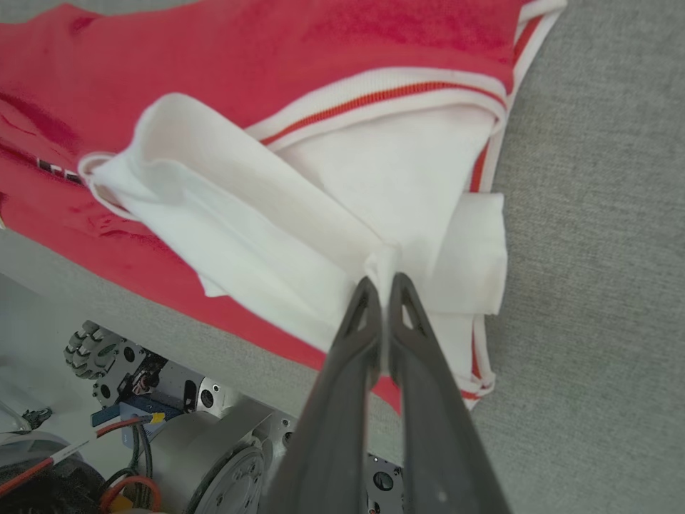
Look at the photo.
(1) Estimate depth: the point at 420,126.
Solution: Approximately 4.8 inches
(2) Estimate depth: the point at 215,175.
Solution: Approximately 5.2 inches
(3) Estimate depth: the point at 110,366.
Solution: Approximately 25.1 inches
